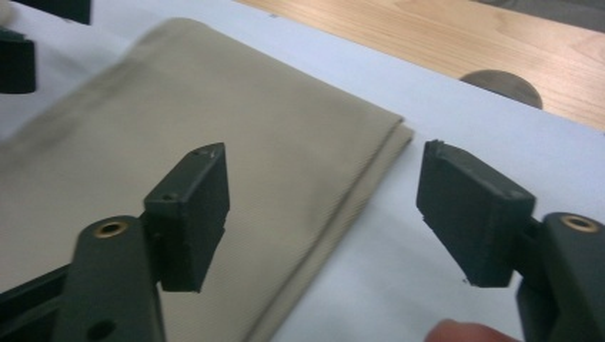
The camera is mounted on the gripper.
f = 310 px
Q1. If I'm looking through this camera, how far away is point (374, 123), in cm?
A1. 16.2 centimetres.

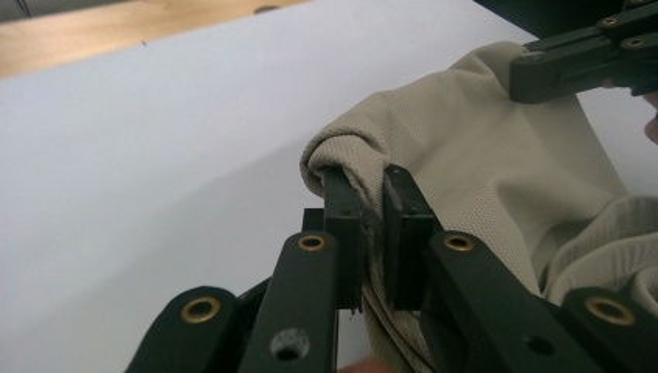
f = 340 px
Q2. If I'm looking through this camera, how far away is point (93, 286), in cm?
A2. 15.5 centimetres.

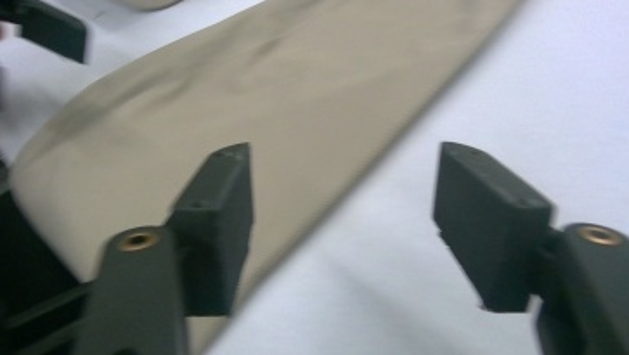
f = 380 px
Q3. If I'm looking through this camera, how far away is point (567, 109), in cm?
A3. 19.2 centimetres.

